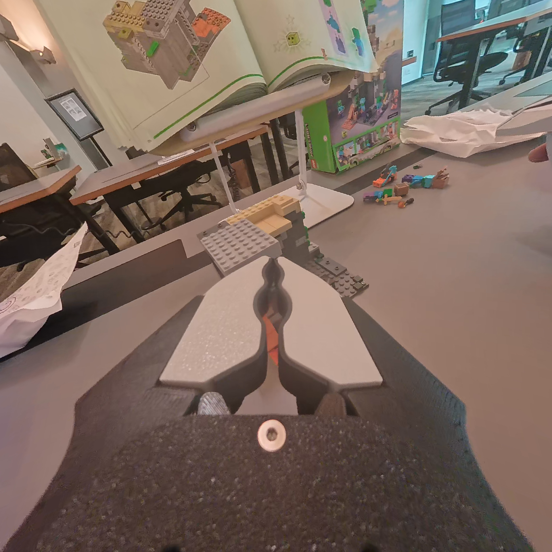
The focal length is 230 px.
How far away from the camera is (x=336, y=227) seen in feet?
1.152

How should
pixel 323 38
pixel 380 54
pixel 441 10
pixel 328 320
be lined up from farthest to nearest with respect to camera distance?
pixel 441 10, pixel 380 54, pixel 323 38, pixel 328 320

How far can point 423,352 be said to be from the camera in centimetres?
18.5

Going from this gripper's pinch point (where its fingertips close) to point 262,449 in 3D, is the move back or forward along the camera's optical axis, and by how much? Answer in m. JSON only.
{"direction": "back", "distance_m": 0.096}

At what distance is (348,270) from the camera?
0.905ft

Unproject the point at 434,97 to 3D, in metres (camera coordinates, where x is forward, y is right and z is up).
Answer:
(3.621, 2.479, 2.789)

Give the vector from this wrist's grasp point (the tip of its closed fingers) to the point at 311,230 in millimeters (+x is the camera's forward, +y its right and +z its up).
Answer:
(218, 57, 62)

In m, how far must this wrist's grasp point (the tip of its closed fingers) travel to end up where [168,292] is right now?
0.246

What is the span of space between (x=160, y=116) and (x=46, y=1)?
0.142m

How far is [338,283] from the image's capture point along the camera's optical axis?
0.260 metres

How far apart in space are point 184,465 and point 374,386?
0.049m

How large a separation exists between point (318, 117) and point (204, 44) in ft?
0.893

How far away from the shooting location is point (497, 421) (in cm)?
14.4

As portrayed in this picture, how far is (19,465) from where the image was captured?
0.197 m

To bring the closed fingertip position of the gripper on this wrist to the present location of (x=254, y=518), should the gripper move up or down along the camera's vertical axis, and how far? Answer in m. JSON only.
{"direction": "down", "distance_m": 0.050}

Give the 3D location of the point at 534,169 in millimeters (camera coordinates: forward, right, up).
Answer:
(334, 373, 153)

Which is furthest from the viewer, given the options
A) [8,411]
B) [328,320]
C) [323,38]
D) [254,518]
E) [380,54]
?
[380,54]

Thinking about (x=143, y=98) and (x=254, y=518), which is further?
(x=143, y=98)

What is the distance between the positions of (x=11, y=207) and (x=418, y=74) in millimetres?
7012

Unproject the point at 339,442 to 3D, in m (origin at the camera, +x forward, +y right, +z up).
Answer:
(0.048, 0.013, -0.035)

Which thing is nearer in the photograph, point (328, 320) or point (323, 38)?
point (328, 320)

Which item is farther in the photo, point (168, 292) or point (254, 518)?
point (168, 292)

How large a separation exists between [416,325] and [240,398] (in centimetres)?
18.8

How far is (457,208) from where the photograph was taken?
31.2 cm

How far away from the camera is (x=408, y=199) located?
1.142 ft

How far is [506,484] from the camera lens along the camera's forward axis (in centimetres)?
12.5

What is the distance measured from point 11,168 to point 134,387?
8.656 feet
